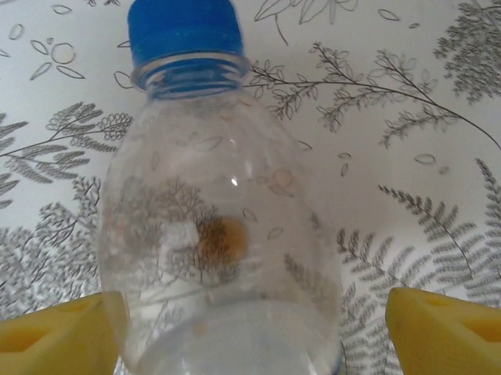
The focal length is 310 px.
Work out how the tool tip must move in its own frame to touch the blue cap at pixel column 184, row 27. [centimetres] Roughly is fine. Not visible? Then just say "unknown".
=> Left by 2 centimeters / up by 8 centimeters / forward by 4 centimeters
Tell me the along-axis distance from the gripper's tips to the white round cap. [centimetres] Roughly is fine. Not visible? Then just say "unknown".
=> unknown
